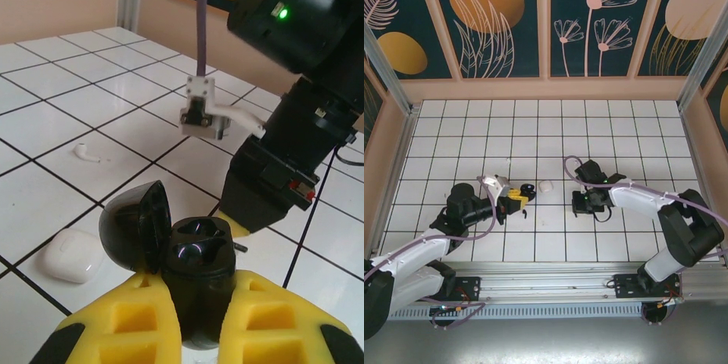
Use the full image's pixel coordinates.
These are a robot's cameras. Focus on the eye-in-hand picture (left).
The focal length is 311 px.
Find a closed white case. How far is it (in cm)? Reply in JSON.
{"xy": [74, 254], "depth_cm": 25.5}
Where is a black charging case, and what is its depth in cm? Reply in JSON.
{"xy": [202, 274], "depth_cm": 7.7}
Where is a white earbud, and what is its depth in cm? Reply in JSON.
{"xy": [82, 152], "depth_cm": 37.0}
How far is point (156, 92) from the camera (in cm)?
55.0
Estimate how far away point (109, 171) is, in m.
0.365
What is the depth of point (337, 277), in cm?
31.8
